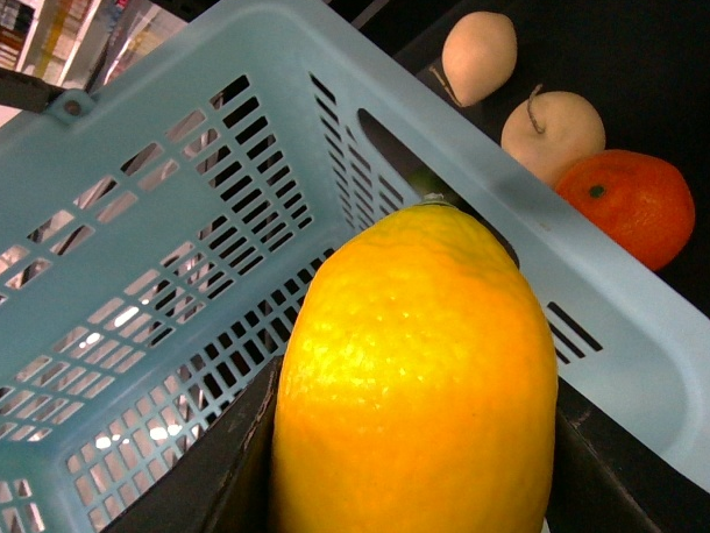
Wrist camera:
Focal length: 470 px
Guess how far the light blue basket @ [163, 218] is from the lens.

About 27.0 cm

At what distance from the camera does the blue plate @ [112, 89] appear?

I can't find the blue plate in this picture.

